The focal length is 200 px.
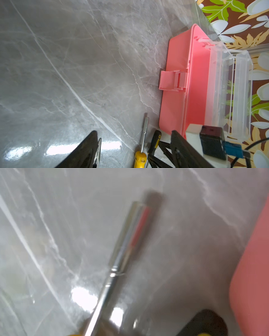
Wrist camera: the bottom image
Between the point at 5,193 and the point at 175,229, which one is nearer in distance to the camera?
the point at 175,229

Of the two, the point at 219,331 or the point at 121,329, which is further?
the point at 121,329

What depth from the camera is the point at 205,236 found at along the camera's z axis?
0.099m

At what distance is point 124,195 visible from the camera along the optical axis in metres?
0.107

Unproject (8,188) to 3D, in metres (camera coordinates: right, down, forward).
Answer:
(-0.073, -0.035, 0.123)

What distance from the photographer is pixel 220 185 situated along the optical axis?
0.095 m

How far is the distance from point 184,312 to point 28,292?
94mm

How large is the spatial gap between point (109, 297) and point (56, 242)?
0.043 metres

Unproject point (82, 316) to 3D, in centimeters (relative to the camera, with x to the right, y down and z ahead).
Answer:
(-3.0, 3.6, 12.0)

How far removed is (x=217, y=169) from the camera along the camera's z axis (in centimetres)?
9.5

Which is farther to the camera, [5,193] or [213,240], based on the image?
[5,193]

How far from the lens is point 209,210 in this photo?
9.7 cm

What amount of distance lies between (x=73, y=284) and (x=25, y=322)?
0.044 meters

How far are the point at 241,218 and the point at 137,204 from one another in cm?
4.9

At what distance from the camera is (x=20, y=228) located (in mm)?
124

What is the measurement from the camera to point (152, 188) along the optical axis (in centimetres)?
10.3

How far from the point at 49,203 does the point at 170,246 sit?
0.234ft

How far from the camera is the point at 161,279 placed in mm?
106

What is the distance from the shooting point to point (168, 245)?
10.3 cm

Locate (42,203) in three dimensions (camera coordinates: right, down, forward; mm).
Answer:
(-52, -26, 119)

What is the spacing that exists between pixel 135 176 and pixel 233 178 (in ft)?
0.153
